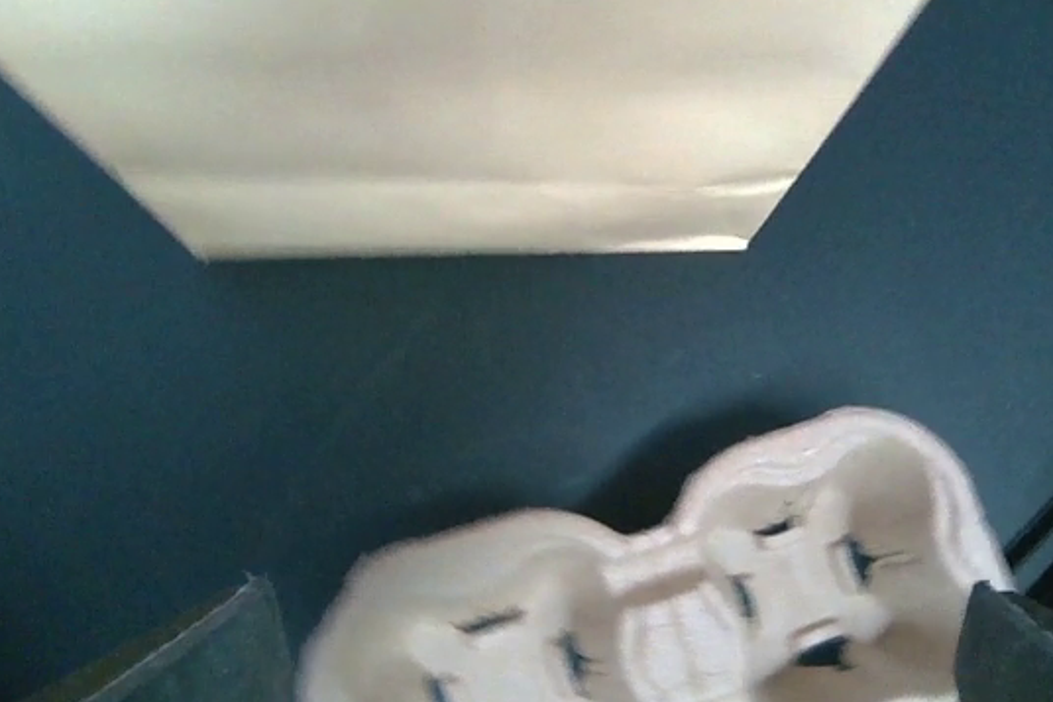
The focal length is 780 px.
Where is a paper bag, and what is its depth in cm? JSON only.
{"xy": [309, 69], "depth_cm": 18.4}
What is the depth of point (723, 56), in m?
0.19
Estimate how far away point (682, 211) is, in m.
0.28
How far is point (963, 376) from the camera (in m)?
0.31
